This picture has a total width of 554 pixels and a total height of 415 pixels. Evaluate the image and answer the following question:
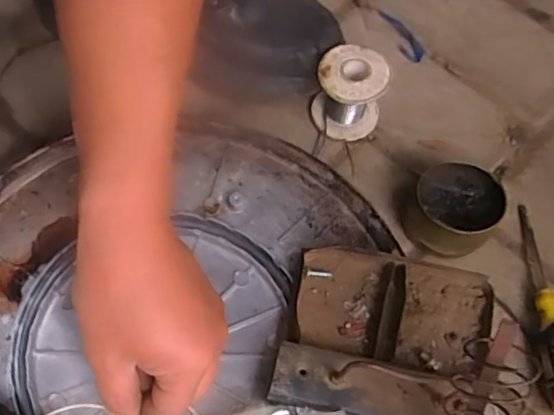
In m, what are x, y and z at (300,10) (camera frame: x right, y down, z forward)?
(0.014, -0.150, 0.484)

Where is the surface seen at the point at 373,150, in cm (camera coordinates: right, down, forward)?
(7.5, -4.1, 48.7)

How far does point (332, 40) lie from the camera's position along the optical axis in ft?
1.564

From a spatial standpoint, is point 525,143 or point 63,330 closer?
point 63,330

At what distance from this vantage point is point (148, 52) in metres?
0.266

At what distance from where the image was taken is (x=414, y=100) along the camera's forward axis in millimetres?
516

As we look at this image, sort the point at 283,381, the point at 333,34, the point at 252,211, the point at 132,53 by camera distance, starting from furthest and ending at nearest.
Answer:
the point at 333,34 > the point at 252,211 > the point at 283,381 > the point at 132,53

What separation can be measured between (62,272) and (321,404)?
18.0 cm

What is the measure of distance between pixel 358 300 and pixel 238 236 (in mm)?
86

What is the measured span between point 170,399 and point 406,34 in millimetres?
400

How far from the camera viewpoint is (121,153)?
0.262 m

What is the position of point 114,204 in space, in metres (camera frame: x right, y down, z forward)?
(-0.079, 0.000, 0.262)

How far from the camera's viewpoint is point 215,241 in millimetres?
358

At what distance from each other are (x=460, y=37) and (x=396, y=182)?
0.160 meters

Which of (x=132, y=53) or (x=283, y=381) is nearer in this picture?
(x=132, y=53)

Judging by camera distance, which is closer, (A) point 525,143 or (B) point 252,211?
(B) point 252,211

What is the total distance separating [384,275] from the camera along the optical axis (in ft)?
1.129

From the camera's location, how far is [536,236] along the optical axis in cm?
45.7

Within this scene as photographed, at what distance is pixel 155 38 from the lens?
0.876ft

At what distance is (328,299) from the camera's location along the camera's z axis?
1.107 feet

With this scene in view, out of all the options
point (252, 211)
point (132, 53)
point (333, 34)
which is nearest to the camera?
point (132, 53)
